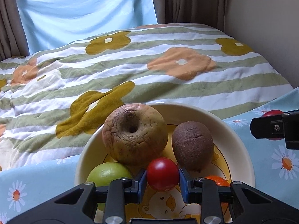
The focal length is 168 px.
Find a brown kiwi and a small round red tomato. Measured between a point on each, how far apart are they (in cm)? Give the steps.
Brown kiwi: at (193, 148), depth ~ 17.9 cm
Small round red tomato: at (163, 174), depth ~ 13.7 cm
Difference in the image plane ~ 3.7 cm
Depth difference = 17.9 - 13.7 = 4.2 cm
Total distance = sqrt(difference in the image plane**2 + depth difference**2) = sqrt(3.7**2 + 4.2**2) = 5.6 cm
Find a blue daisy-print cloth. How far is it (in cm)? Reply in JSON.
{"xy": [289, 165], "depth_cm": 20.0}
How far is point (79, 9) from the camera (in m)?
0.90
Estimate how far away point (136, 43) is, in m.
0.78
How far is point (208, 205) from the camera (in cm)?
7.4
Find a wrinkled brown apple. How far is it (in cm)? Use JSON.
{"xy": [135, 134], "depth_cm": 16.5}
